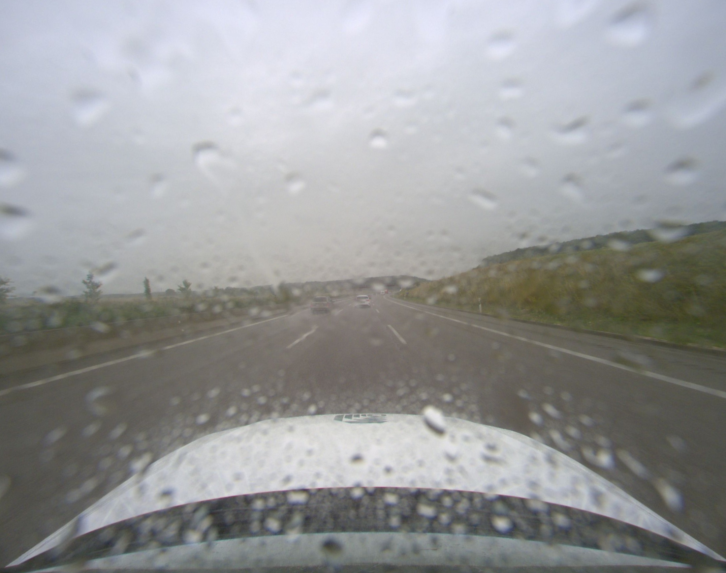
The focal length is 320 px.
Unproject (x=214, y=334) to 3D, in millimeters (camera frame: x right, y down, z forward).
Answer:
(-5956, 1893, 12568)

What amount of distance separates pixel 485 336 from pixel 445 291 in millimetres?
40307

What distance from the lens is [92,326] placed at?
331 inches

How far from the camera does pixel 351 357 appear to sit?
7.68 metres

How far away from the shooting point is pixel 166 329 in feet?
37.6

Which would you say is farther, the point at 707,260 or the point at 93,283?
the point at 93,283

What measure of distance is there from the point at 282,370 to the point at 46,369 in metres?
5.19

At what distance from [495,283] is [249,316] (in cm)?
2548

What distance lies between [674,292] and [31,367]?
19.9m

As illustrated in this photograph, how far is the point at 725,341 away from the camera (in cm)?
968

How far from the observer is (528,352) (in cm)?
814

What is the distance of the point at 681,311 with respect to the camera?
12.0 metres

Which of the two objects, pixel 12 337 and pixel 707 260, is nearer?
pixel 12 337

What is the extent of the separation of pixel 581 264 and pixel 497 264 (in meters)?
22.3

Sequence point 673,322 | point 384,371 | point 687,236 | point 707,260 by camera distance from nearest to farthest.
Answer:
point 384,371 → point 673,322 → point 707,260 → point 687,236

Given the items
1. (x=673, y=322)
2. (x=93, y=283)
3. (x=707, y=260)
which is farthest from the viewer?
(x=93, y=283)

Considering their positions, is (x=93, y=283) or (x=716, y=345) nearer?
(x=716, y=345)

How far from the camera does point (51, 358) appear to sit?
280 inches

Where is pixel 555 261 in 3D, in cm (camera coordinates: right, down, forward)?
(1613, -207, 2731)

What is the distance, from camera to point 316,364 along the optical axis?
22.9ft

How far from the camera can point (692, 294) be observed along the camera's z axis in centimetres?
1206

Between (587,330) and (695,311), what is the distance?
3440 mm

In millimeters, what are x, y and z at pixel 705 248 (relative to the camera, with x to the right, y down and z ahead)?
(15141, -1626, 14590)
